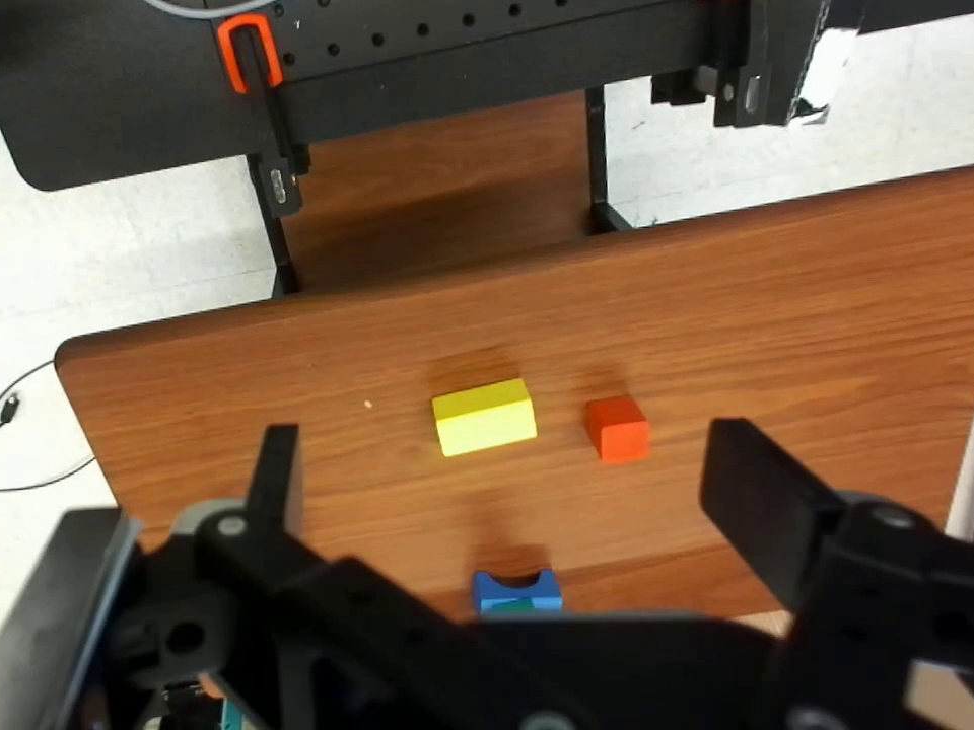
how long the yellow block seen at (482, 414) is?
~6.0 centimetres
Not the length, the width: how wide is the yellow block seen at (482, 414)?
~3.8 centimetres
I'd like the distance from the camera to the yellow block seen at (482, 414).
~46.8 centimetres
